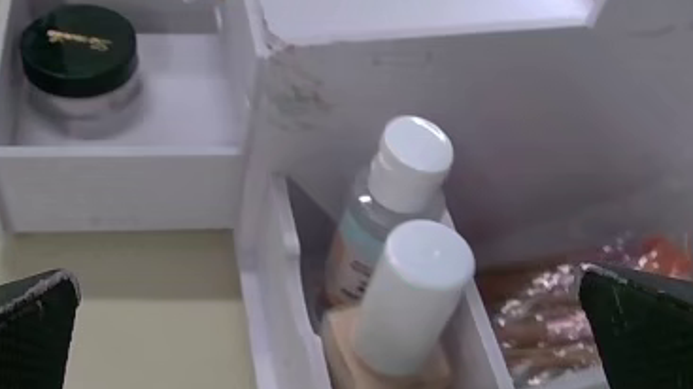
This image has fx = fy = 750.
> From this photo, how wide is the white cap at (x=425, y=267), in inches? Answer in JSON.
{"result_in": 0.9}
